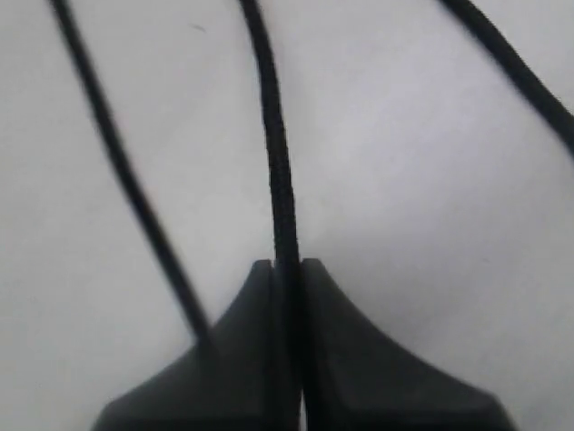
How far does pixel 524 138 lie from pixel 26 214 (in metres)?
0.187

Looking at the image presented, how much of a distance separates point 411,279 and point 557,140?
6.9cm

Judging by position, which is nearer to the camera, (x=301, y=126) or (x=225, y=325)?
(x=225, y=325)

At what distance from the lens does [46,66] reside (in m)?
0.177

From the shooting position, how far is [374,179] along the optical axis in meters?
0.161

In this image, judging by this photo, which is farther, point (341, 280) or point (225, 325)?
point (341, 280)

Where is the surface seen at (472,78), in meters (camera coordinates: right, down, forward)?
(0.066, -0.049, 0.159)

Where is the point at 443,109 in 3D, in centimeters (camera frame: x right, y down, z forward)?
(5.6, -3.8, 15.9)

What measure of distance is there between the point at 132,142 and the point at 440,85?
0.385 feet

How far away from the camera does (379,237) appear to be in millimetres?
161

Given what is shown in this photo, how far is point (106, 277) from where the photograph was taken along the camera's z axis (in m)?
0.171

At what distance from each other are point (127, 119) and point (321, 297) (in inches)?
4.65

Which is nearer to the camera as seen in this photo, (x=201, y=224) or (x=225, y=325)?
(x=225, y=325)

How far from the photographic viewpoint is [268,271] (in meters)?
0.108

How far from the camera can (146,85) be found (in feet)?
0.566

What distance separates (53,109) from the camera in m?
0.176

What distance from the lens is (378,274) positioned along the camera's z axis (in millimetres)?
160

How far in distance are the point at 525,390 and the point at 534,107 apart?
0.096 m

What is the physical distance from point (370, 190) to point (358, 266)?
0.028m

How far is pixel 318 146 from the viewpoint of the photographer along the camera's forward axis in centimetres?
16.4

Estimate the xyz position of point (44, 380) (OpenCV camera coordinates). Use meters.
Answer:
(-0.090, 0.061, 0.172)
